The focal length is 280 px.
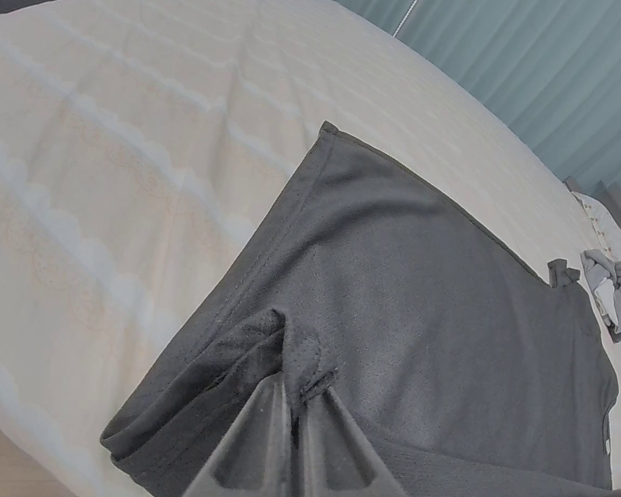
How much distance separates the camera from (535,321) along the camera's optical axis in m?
0.260

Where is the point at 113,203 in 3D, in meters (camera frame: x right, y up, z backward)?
(-0.111, 0.025, -0.135)

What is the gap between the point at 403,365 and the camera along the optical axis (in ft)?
0.515

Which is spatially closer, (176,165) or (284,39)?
(176,165)

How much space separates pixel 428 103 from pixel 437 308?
505 millimetres

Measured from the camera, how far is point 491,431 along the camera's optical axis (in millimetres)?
161

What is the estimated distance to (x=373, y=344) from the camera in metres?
0.156

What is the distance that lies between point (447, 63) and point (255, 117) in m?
1.459

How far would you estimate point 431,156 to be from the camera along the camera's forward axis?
358 mm

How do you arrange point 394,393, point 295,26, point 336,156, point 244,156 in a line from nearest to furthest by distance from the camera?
1. point 394,393
2. point 244,156
3. point 336,156
4. point 295,26

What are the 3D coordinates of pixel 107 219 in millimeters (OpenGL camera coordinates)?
(-110, 15, -129)

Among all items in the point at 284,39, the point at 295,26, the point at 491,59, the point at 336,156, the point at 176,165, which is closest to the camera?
the point at 176,165

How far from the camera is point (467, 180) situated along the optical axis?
380 millimetres

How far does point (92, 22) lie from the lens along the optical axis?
21.4 centimetres

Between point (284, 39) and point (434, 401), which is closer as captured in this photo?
point (434, 401)

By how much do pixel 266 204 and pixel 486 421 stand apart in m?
0.221

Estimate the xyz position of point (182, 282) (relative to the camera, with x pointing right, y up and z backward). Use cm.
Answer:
(-6.5, -1.8, -13.4)

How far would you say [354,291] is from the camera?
0.574 ft

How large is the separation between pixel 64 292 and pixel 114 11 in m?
0.394

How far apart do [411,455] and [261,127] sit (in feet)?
0.855

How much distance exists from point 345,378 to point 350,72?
1.498ft

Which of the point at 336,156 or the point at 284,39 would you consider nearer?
the point at 336,156

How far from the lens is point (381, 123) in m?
0.344
